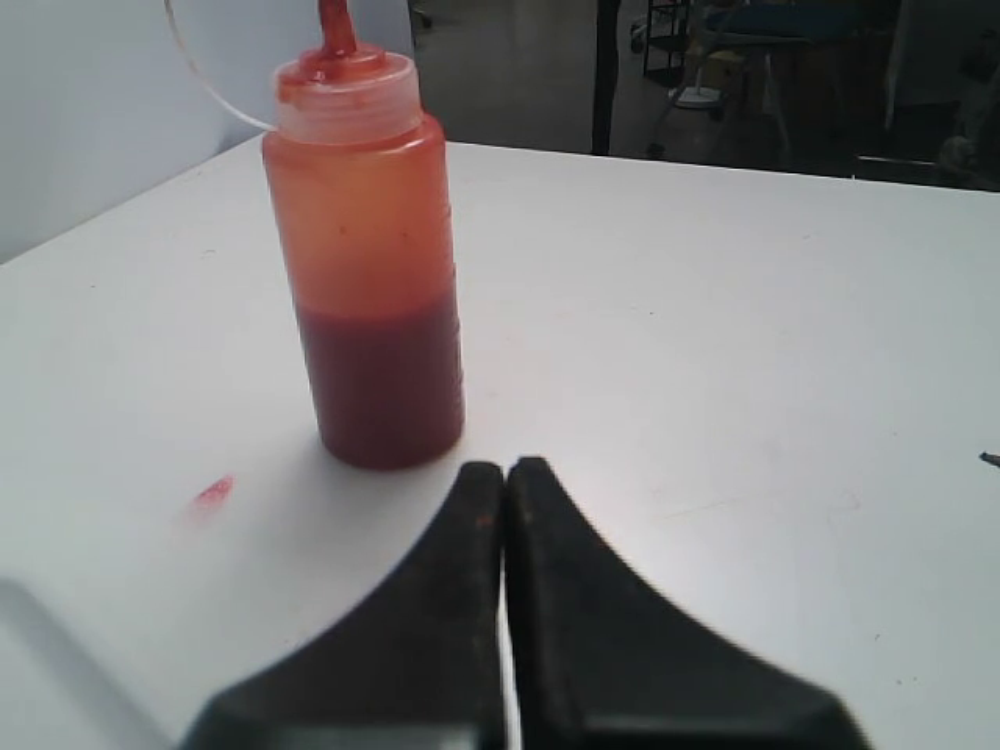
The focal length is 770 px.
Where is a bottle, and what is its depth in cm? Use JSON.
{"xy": [355, 152], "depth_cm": 26.1}
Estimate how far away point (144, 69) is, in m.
0.627
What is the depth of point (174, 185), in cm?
66.0
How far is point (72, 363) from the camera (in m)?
0.431
